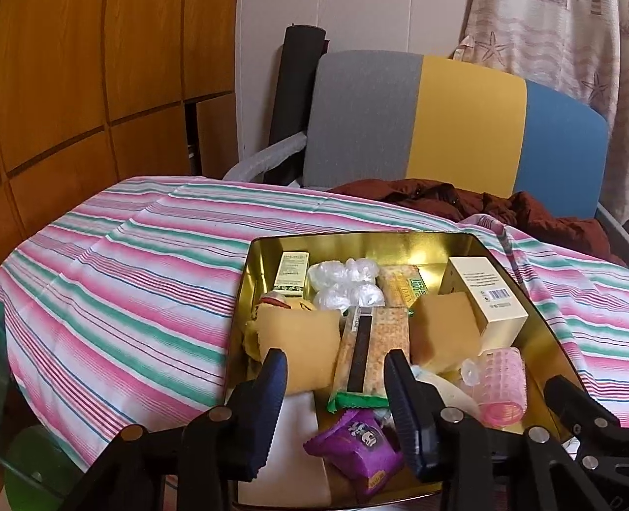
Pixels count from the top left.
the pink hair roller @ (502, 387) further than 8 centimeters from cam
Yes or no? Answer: yes
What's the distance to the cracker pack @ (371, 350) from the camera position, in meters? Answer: The cracker pack @ (371, 350) sits 0.200 meters from the camera.
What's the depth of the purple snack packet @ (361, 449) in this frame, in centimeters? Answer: Measured from the camera, the purple snack packet @ (361, 449) is 15.2 centimeters away.
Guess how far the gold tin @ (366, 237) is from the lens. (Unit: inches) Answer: Looking through the camera, the gold tin @ (366, 237) is about 13.8 inches away.
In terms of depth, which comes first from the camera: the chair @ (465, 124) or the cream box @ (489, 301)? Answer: Between the chair @ (465, 124) and the cream box @ (489, 301), the one closer to the camera is the cream box.
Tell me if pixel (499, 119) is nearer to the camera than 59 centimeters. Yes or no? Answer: no
